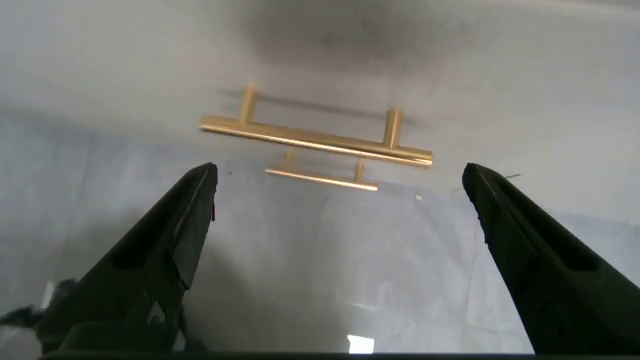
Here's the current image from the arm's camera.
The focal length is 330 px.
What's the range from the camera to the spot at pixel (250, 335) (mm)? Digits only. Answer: 601
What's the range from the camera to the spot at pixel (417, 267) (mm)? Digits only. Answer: 578
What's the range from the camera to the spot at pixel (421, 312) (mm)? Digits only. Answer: 570
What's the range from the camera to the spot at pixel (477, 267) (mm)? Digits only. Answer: 573
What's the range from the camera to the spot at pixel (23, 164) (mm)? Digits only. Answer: 635
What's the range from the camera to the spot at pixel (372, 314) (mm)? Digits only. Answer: 576
